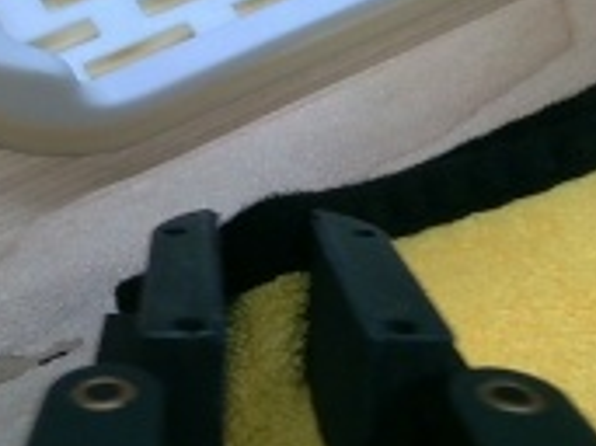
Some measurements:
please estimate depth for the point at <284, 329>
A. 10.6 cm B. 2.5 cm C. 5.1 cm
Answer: A
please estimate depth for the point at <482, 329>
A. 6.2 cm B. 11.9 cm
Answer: B
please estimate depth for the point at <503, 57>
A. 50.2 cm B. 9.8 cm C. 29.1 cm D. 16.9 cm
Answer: D
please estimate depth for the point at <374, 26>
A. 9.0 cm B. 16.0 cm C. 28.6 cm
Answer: B
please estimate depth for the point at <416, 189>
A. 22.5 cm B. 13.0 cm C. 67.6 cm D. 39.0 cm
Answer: B
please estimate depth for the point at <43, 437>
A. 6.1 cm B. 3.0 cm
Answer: A
